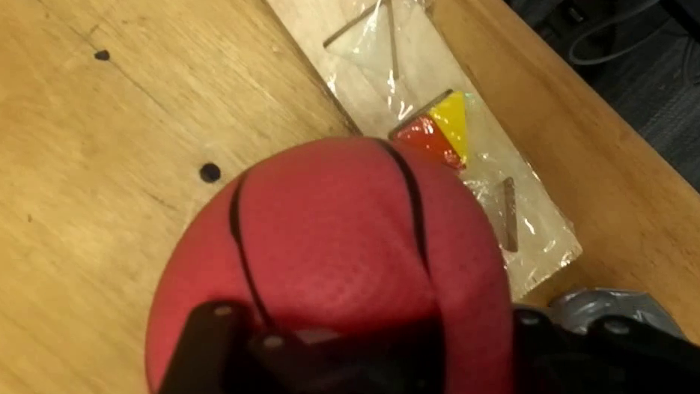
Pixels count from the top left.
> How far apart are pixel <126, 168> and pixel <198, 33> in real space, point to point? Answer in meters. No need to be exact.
Approximately 0.07 m.
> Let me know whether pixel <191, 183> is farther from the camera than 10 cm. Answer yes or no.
yes
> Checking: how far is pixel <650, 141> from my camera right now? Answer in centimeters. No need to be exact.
It's roughly 122 cm from the lens.
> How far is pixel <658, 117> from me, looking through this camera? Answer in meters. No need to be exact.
Somewhere near 1.22 m.
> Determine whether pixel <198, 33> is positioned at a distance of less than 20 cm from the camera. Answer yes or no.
no
